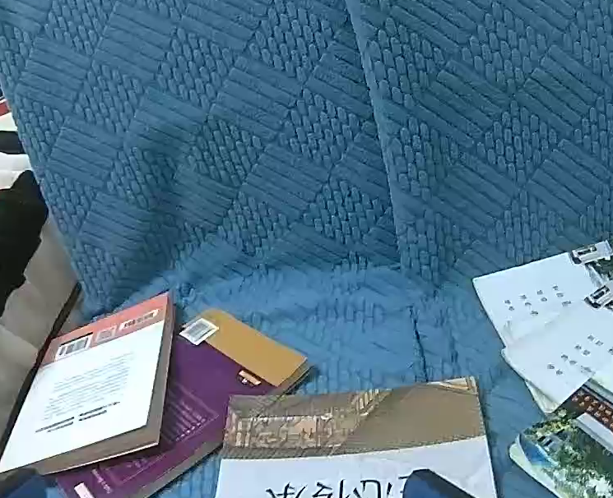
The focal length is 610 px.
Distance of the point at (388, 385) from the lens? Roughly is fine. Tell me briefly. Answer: The range from the camera to the point at (388, 385) is 17 inches.
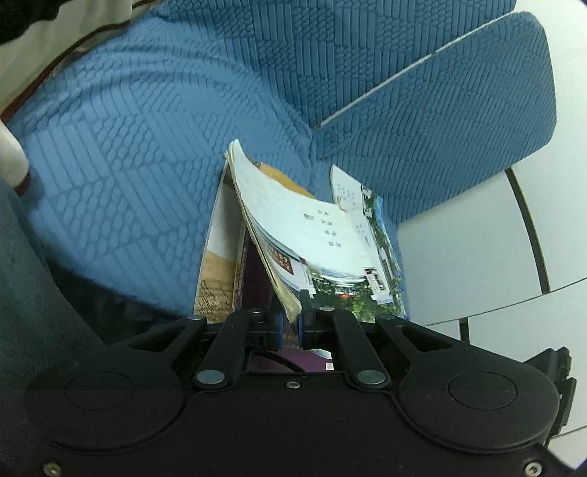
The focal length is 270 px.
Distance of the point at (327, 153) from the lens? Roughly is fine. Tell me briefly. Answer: The range from the camera to the point at (327, 153) is 19 inches.
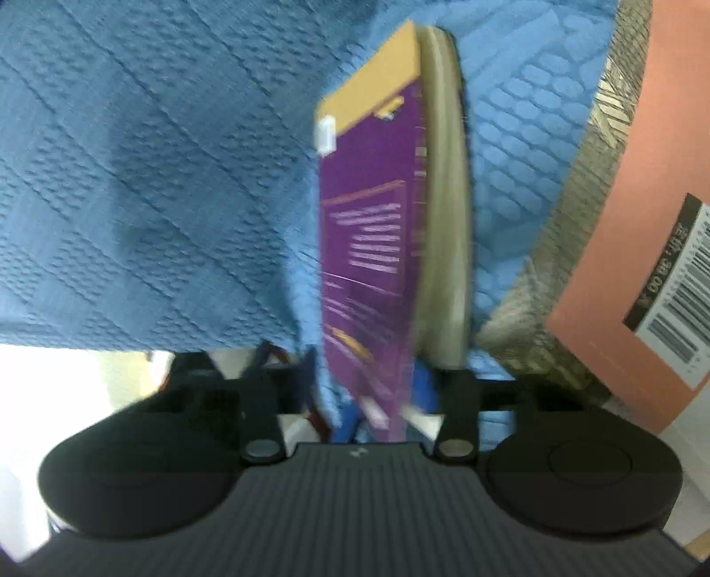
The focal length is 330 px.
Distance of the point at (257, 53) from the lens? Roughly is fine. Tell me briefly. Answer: The range from the camera to the point at (257, 53) is 7 inches.
